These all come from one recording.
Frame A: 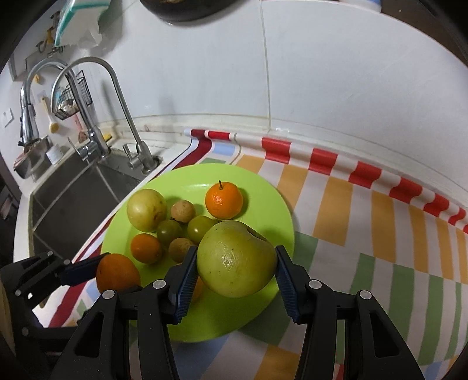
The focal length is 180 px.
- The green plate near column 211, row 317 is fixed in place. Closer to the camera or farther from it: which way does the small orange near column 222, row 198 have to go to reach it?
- closer
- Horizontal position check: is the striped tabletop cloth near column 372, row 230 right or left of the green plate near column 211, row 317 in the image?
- right
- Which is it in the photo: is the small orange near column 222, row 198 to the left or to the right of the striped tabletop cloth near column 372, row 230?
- left
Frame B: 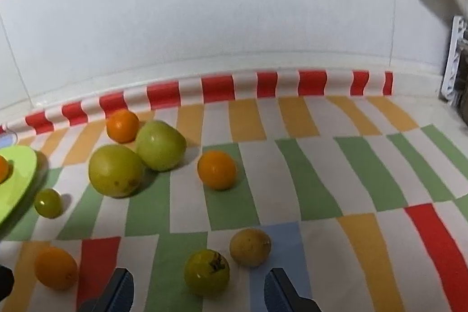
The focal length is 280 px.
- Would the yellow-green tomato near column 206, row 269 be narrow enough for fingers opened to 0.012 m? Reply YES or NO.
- NO
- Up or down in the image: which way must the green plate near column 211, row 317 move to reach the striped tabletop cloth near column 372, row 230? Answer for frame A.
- up
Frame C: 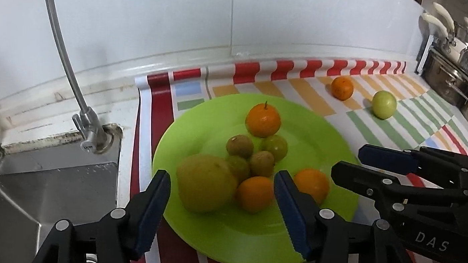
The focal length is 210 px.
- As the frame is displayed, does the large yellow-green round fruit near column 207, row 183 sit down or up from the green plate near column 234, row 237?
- up
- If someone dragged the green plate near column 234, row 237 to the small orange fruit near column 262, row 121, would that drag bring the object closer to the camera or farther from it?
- farther
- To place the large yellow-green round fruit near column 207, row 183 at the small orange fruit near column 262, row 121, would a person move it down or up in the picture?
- up
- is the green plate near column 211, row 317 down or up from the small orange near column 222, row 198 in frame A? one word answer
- down
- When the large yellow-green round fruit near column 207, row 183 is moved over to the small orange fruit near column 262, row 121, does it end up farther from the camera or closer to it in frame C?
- farther
